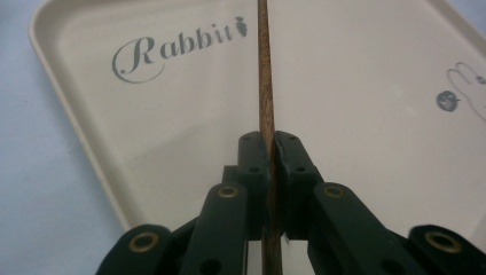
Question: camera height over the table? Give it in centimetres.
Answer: 13.0 cm

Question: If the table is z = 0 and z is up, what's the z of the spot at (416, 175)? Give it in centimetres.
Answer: 0.0 cm

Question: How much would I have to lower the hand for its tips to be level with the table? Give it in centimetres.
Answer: 3.2 cm

